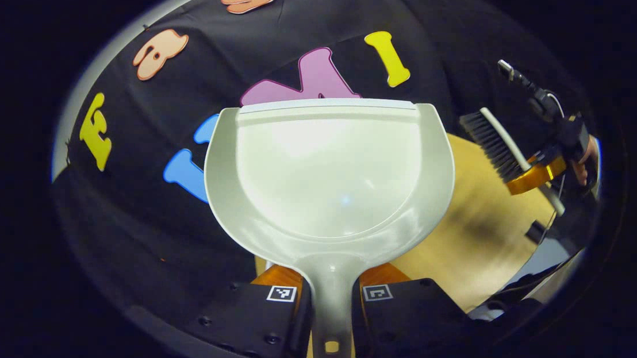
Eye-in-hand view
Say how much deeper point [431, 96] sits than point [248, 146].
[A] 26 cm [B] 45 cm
[B] 45 cm
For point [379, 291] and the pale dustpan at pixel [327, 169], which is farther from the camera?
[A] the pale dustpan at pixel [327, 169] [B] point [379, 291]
[A] the pale dustpan at pixel [327, 169]
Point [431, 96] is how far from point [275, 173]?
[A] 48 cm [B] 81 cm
[B] 81 cm
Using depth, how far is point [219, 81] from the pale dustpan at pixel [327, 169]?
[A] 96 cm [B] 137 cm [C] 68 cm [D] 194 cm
[C] 68 cm
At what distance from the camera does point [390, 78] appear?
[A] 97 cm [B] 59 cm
[B] 59 cm
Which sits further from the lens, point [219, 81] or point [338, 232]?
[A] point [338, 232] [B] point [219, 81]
[B] point [219, 81]
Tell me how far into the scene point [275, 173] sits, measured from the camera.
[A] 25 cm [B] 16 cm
[B] 16 cm
